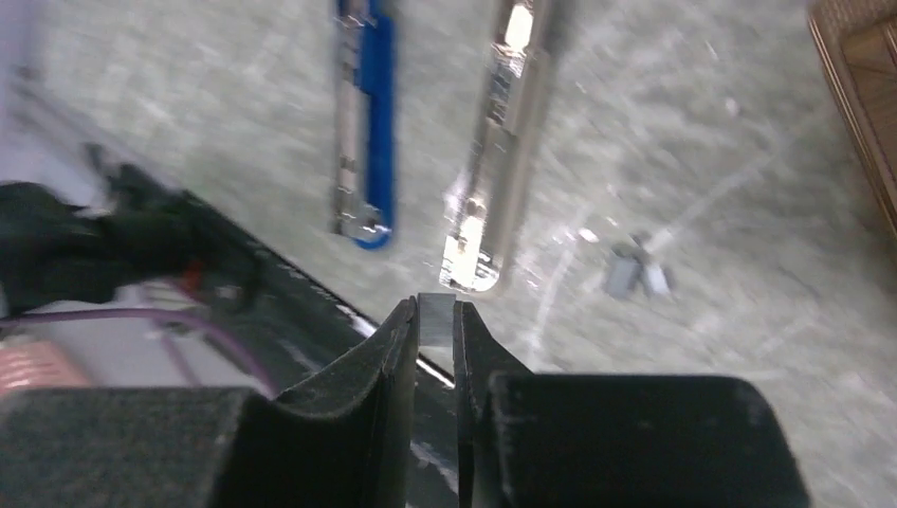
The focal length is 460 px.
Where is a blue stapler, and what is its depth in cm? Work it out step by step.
Location: (365, 85)
Edges: (336, 124), (392, 125)
Apparent size = √((392 − 336)² + (125 − 124)²) = 56 px
Physical size ≈ 3.6 cm
Depth = focal length × physical size ÷ apparent size = 460 × 3.6 ÷ 56 = 29.6 cm
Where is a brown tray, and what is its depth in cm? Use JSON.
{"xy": [852, 23], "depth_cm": 16.2}
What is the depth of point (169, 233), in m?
0.39
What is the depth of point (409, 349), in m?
0.11
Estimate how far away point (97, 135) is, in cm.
45.5
